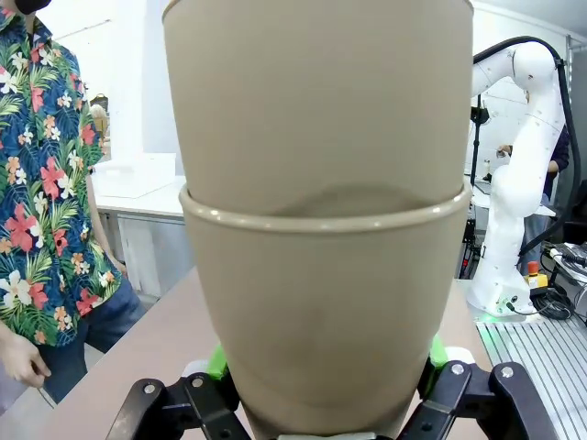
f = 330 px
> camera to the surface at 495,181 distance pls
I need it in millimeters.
Around 764 mm.
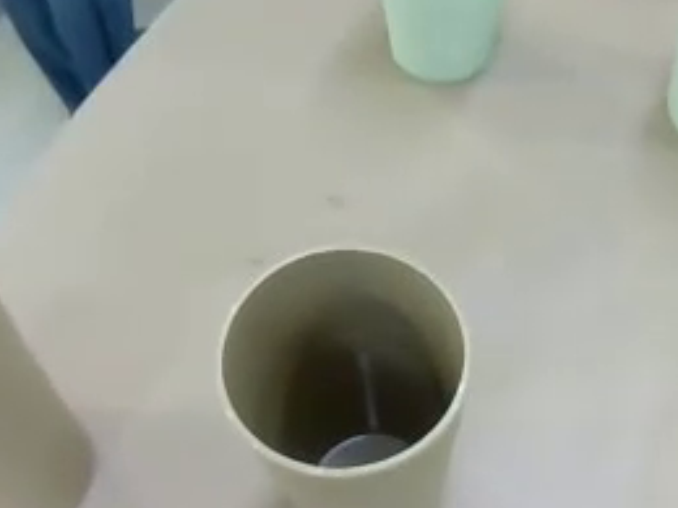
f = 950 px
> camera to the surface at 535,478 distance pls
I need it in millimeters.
Around 446 mm.
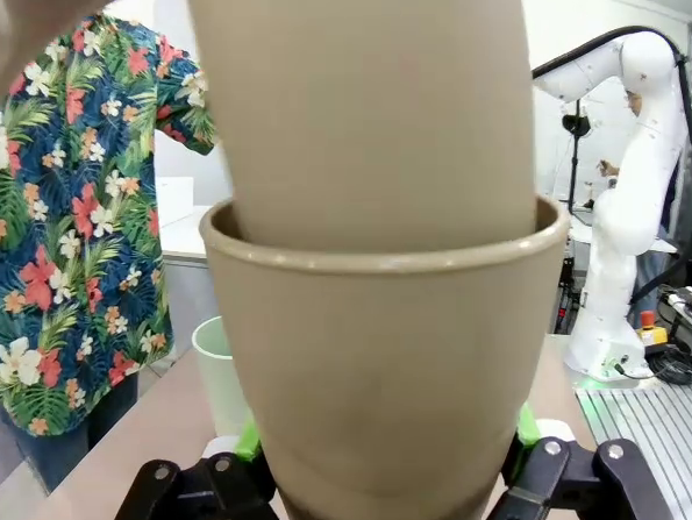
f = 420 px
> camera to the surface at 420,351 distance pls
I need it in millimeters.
Around 64 mm.
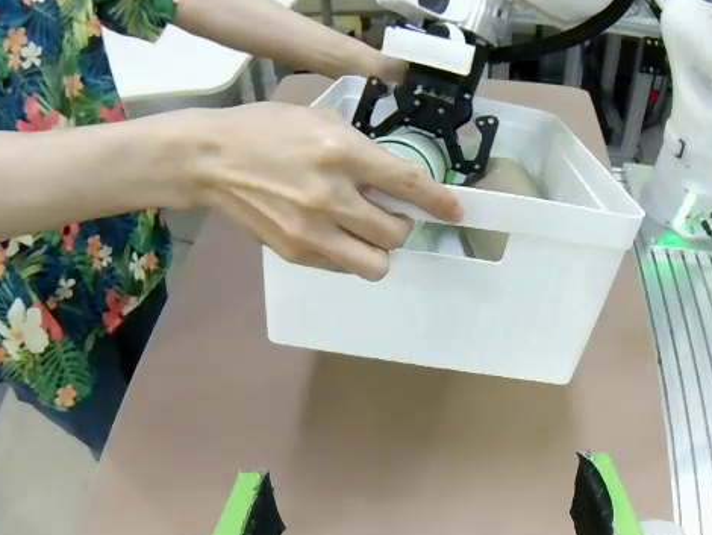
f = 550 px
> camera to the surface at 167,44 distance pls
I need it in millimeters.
Around 1343 mm.
